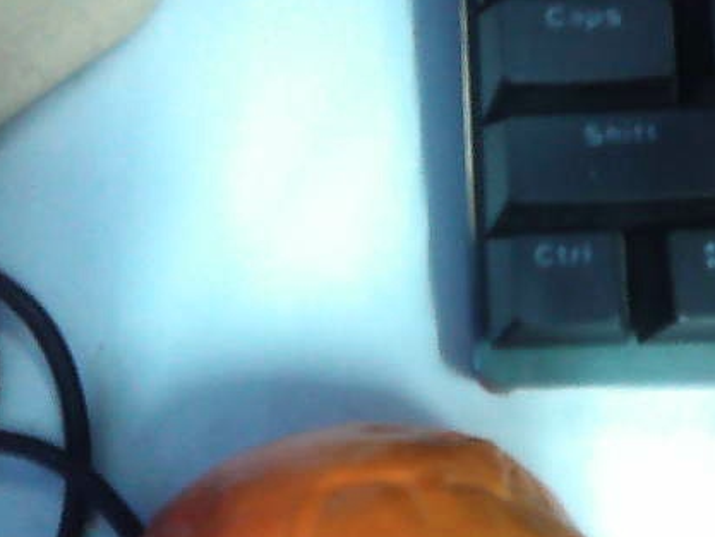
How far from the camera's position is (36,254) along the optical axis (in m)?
0.161

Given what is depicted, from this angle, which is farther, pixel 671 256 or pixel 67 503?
pixel 67 503

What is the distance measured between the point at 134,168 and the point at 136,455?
0.183 ft

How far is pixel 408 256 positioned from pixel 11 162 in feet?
0.268

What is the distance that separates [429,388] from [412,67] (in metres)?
0.065

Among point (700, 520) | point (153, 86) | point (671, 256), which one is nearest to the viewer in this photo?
point (671, 256)

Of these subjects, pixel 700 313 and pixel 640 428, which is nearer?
pixel 700 313

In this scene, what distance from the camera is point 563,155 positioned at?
0.119 meters

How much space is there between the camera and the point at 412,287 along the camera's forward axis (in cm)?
15.1

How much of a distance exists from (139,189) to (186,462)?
0.178ft

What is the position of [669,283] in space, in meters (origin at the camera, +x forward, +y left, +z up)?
(0.116, -0.048, -0.002)

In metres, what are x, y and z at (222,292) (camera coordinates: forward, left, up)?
(0.155, 0.026, -0.005)

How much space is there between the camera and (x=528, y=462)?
14.3 cm

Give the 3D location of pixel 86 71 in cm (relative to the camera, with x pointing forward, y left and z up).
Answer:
(16.7, 5.4, 4.0)

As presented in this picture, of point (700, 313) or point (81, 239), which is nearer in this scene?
point (700, 313)

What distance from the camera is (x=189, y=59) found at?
0.164 meters

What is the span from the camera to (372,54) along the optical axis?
0.160 meters

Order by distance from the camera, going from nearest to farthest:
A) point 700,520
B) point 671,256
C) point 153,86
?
point 671,256 → point 700,520 → point 153,86

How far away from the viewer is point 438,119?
155 millimetres

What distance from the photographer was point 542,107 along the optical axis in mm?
122

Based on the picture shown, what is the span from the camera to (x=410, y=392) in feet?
0.485

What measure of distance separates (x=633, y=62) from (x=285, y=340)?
8.1 cm

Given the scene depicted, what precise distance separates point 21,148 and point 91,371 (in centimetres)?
4.8
